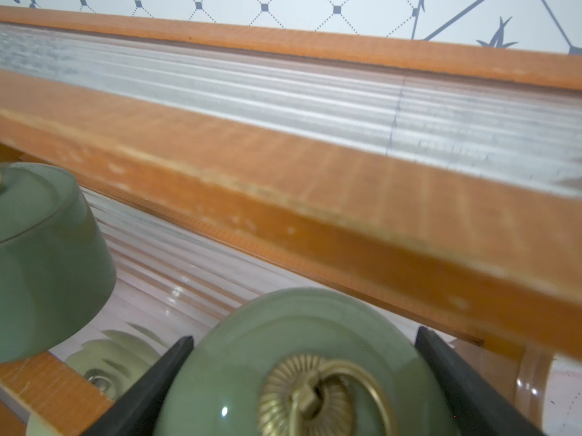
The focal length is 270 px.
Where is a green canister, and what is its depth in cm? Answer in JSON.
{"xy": [23, 272], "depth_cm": 12.1}
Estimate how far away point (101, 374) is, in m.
0.18
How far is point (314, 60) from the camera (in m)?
0.10
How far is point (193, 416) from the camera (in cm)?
6.3
